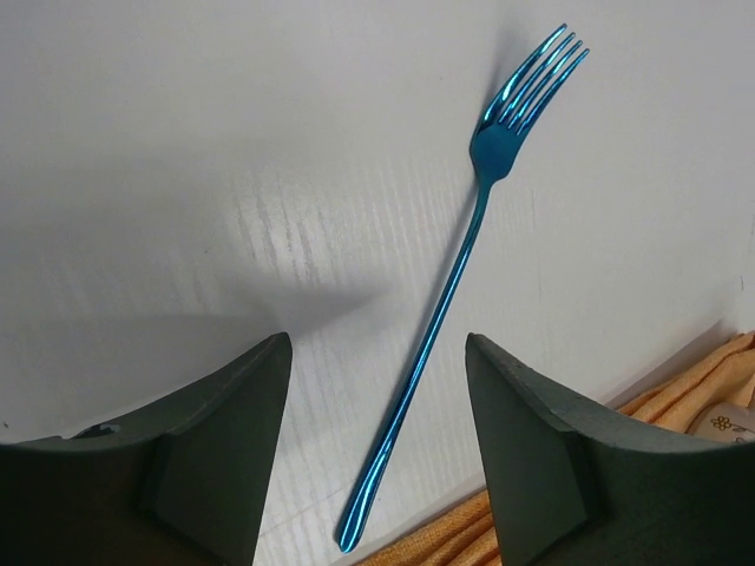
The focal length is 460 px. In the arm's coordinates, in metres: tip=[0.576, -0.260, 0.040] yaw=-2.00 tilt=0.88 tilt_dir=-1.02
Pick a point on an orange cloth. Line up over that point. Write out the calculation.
Orange cloth: pixel (460, 539)
Where the gripper would land: (347, 330)
Gap right in the picture ≈ 0.052 m
Gap up in the picture ≈ -0.104 m
Picture right, in the arm's axes = (cos(yaw), sin(yaw)) = (cos(-2.00), sin(-2.00)) = (-0.416, -0.909)
Picture up, in the arm's axes = (-sin(yaw), cos(yaw)) = (0.909, -0.416)
Move = gap right × picture right + gap up × picture up = 0.052 × (-0.416, -0.909) + (-0.104) × (0.909, -0.416) = (-0.116, -0.004) m
Target = tip + move = (0.576, -0.260) + (-0.116, -0.004) = (0.460, -0.264) m
Length of the move = √((-0.116)² + (-0.004)²) = 0.116 m
Lined up before the move (within 0.02 m)? 0.116 ≥ 0.02, so no
